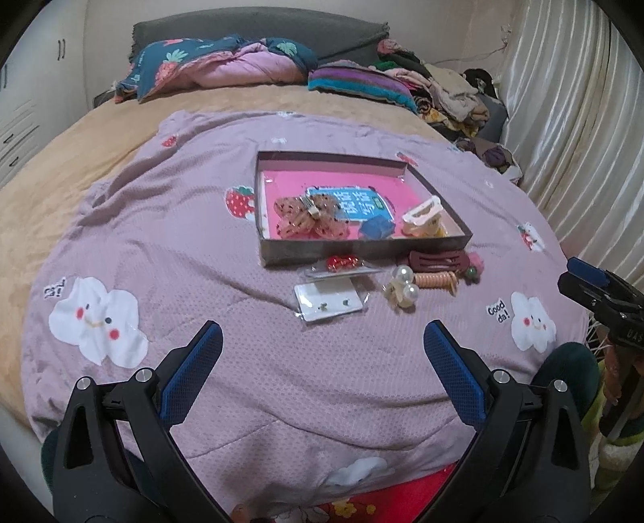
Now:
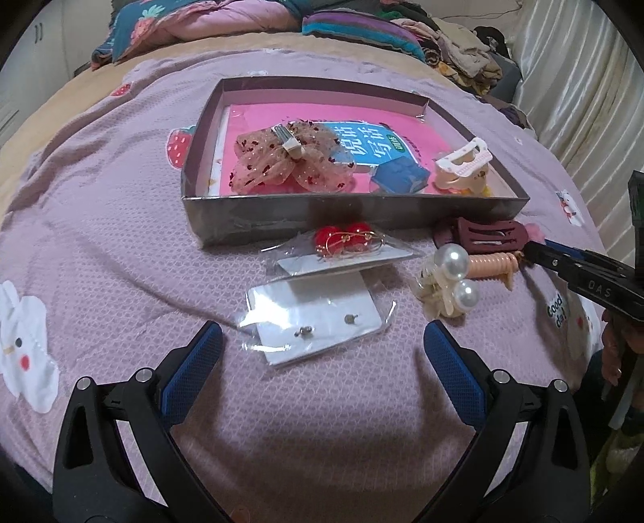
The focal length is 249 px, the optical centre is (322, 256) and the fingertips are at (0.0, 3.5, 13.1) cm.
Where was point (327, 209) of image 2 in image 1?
[333, 247]
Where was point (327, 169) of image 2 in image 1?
[333, 225]
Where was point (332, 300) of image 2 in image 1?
[336, 292]
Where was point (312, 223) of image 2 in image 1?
[325, 254]
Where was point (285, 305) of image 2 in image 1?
[313, 294]
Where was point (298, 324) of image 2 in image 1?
[319, 303]
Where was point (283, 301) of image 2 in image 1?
[312, 292]
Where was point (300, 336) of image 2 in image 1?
[321, 309]
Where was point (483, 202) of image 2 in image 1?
[432, 241]
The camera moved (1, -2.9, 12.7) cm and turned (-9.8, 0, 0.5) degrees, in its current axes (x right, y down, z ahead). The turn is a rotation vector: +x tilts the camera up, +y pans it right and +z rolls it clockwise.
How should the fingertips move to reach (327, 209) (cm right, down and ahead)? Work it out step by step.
Same point in image 1: (333, 247)
Lens distortion: small
With the camera's turn undone = (333, 247) rotated by (9.8, 0, -0.5) degrees = (333, 204)
Shift in x = 333 − 327 = 6 px, too small to triangulate
Estimated depth ≈ 13.7 cm
Right of the camera = (x − centre x) × depth ÷ focal length = (327 − 322) × 13.7 ÷ 249 = 0.3 cm
Down from the camera = (y − centre y) × depth ÷ focal length = (209 − 256) × 13.7 ÷ 249 = -2.6 cm
From the fingertips = (right, down, depth) − fingertips = (0.3, -2.6, 13.7) − (0.0, 3.5, 13.1) = (0.3, -6.1, 0.6) cm
Between the fingers? no
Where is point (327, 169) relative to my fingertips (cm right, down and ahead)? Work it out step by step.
Same point in image 1: (333, 225)
Lens distortion: too large to triangulate
Estimated depth ≈ 16.6 cm
Right of the camera ≈ 0.4 cm
Down from the camera ≈ -6.1 cm
From the fingertips = (right, down, depth) − fingertips = (0.4, -6.1, 16.6) − (0.0, 3.5, 13.1) = (0.4, -9.6, 3.5) cm
Between the fingers? no
